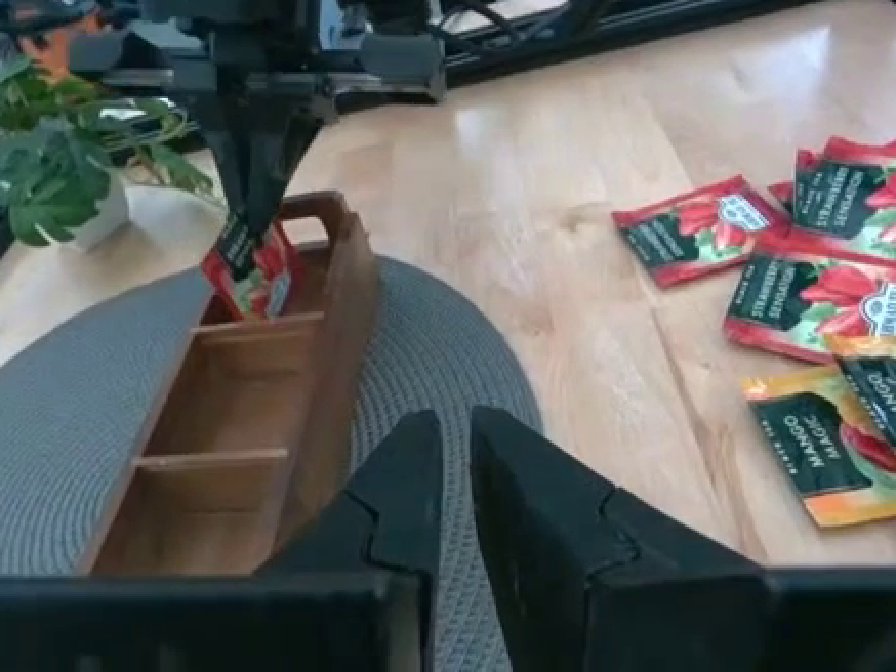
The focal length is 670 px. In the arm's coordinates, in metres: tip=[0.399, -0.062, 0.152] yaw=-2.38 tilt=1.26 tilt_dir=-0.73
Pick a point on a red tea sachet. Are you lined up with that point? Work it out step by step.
Red tea sachet: at (251, 275)
Spot straight below the gripper: below the picture
Offset right in the picture ≈ -0.108 m
Offset up in the picture ≈ 0.208 m
Picture right, in the arm's axes = (cos(yaw), sin(yaw)) = (cos(-2.38), sin(-2.38)) = (-0.724, -0.690)
Picture up, in the arm's axes = (-sin(yaw), cos(yaw)) = (0.690, -0.724)
Move = offset right × picture right + offset up × picture up = -0.108 × (-0.724, -0.690) + 0.208 × (0.690, -0.724) = (0.222, -0.076) m
Goal = tip + move = (0.399, -0.062) + (0.222, -0.076) = (0.621, -0.138) m
Length of the move = √(0.222² + (-0.076)²) = 0.235 m
Lined up (within 0.02 m)? 0.235 ≥ 0.02, so no
